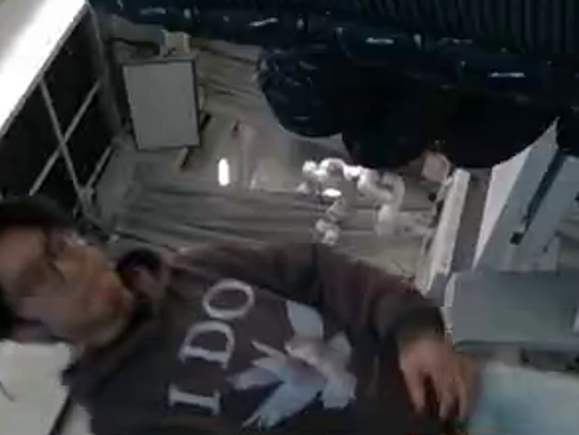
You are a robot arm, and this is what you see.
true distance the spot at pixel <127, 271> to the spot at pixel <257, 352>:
9 inches
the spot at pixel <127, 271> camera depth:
45 inches
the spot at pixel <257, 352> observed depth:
43 inches
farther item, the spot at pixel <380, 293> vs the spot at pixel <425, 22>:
The spot at pixel <380, 293>
